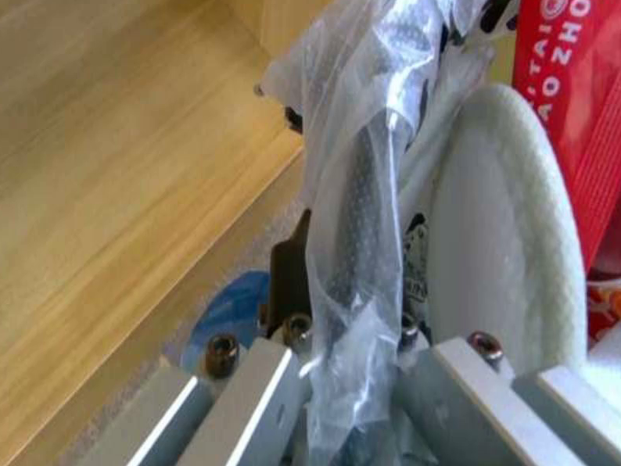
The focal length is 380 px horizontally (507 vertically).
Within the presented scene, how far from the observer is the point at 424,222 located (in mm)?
157

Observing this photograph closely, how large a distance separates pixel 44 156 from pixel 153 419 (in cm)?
35.0

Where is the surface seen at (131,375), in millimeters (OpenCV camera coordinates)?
(-159, 95, 327)

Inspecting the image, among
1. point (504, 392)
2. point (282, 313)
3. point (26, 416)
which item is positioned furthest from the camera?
point (26, 416)

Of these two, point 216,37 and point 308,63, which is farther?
point 216,37

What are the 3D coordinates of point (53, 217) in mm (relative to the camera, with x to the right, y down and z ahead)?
(-229, -10, 325)

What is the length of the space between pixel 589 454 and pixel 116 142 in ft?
1.267

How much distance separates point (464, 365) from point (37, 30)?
1.533 ft

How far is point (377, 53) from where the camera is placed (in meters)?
0.115

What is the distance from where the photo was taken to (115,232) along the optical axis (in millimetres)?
332

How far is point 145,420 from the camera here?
76 mm

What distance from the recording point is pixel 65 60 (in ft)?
1.226

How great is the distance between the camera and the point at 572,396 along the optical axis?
0.080m

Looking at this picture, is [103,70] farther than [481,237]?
Yes

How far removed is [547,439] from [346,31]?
0.106 metres

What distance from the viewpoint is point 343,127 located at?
117mm

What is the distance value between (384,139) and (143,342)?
287 mm

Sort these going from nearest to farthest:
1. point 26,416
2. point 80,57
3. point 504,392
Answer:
point 504,392
point 26,416
point 80,57

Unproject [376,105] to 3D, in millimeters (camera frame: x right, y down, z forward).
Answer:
(19, -28, 114)

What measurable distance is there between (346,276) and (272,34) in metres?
0.333

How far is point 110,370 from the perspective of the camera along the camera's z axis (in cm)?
30.5

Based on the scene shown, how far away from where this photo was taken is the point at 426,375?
94 millimetres

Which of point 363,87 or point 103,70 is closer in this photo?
point 363,87
